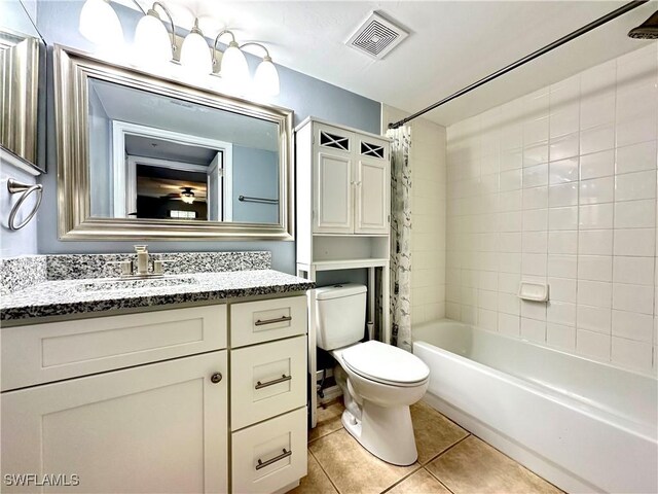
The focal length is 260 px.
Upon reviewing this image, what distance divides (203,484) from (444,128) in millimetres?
2795

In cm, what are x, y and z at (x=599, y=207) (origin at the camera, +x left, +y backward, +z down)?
(-158, -149, -23)

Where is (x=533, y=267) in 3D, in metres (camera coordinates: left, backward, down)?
(-1.41, -1.77, 0.14)

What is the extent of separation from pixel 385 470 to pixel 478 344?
4.20ft

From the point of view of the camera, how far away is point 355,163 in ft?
5.28

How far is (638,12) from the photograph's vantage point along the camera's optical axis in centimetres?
114

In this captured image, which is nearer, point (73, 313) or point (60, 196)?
point (73, 313)

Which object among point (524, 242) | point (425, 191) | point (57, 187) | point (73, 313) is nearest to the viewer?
point (73, 313)

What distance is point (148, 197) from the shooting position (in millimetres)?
1206

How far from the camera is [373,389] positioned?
1.20 m

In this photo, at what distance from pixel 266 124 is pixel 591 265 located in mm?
2101

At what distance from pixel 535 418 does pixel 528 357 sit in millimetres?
730

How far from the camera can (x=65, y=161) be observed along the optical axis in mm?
1049

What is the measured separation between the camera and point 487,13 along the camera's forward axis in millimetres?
1167

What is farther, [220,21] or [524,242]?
[524,242]

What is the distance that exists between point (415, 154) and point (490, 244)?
3.08 ft

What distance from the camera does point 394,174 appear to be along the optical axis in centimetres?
188

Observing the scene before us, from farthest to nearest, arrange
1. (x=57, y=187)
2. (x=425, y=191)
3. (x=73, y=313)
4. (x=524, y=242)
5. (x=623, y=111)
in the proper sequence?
(x=425, y=191) → (x=524, y=242) → (x=623, y=111) → (x=57, y=187) → (x=73, y=313)

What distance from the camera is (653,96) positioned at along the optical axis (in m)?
1.32

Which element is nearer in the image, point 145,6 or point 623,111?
point 145,6

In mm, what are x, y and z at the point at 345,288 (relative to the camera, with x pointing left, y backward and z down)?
(-105, -1586, 259)

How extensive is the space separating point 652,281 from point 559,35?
4.44 ft

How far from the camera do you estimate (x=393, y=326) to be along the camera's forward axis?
1.86 m
